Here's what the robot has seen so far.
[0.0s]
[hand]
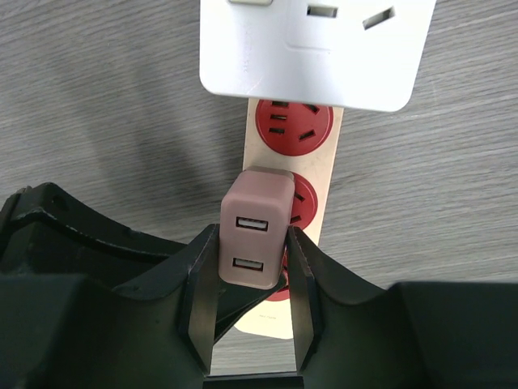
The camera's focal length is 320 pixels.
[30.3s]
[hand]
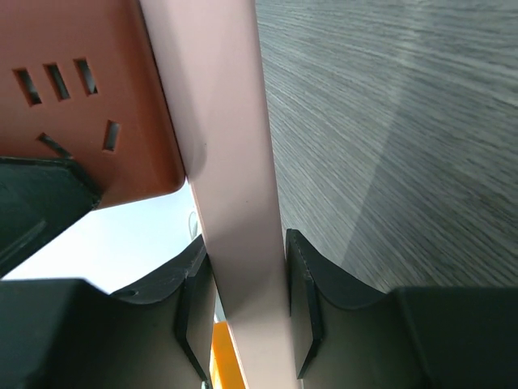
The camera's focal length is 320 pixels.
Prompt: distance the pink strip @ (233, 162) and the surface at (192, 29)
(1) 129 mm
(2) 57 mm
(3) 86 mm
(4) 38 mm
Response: 4

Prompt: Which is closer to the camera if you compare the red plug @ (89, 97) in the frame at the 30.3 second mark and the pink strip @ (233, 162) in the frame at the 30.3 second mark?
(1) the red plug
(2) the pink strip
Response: 1

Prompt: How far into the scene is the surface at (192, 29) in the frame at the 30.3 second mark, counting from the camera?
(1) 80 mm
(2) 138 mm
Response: 1

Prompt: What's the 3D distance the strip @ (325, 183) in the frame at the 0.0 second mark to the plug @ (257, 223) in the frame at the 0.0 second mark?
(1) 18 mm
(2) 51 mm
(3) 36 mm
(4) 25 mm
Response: 2

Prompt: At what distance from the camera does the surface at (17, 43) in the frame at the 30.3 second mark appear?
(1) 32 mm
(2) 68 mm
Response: 2

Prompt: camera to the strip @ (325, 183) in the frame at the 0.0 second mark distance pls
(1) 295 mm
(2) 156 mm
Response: 2

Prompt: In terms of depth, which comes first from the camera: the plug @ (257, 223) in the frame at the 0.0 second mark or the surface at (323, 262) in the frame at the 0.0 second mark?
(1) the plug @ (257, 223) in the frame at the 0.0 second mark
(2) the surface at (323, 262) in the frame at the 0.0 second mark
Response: 2

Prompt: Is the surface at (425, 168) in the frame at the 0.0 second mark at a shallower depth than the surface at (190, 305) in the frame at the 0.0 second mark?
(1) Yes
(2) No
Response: 2

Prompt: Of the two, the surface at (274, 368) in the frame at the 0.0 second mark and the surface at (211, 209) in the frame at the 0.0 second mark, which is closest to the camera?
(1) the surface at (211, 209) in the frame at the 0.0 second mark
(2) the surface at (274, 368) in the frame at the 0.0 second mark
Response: 1

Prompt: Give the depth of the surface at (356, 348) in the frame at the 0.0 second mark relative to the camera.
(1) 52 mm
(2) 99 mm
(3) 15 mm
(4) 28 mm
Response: 1

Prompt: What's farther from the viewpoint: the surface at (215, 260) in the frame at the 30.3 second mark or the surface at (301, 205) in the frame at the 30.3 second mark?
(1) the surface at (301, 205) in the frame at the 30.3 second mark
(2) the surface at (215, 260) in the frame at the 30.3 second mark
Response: 1

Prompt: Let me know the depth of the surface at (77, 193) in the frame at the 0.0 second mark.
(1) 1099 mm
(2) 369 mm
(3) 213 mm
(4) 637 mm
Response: 3

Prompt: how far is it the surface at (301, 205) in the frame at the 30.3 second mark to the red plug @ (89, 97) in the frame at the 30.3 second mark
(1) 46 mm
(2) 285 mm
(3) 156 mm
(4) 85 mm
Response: 3

